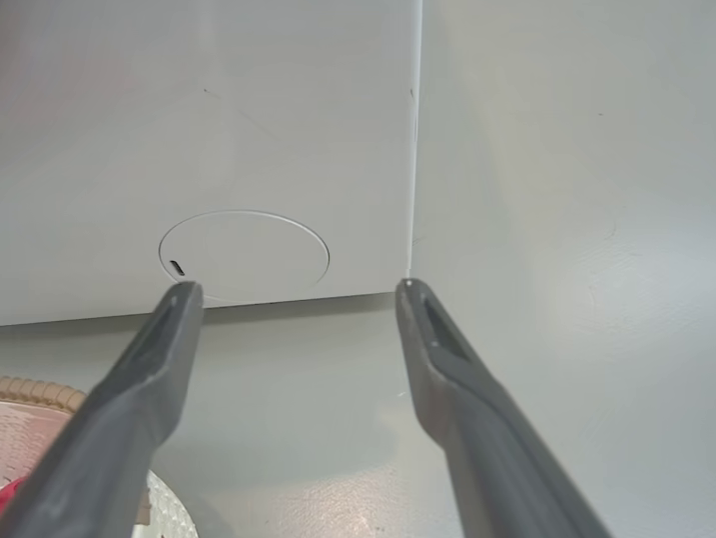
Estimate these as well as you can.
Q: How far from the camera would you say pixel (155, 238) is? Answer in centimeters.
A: approx. 30.7 centimeters
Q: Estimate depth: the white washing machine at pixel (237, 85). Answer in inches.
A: approx. 8.9 inches
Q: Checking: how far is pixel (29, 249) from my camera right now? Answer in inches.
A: approx. 11.9 inches
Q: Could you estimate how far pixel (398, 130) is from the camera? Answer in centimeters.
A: approx. 25.9 centimeters
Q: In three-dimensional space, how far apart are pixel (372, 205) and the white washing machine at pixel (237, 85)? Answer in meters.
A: approx. 0.111 meters
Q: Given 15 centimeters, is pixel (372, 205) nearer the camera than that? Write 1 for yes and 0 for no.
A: 0
